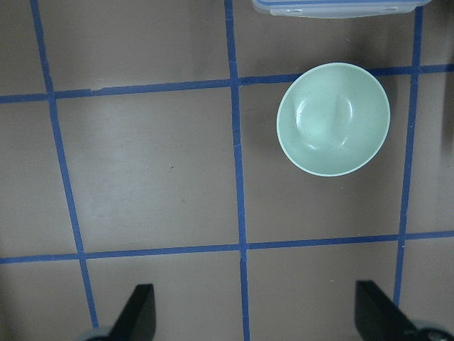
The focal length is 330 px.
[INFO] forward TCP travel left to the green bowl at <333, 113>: 292 millimetres
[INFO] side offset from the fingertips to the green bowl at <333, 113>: 127 millimetres right
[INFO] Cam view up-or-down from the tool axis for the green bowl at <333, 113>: up
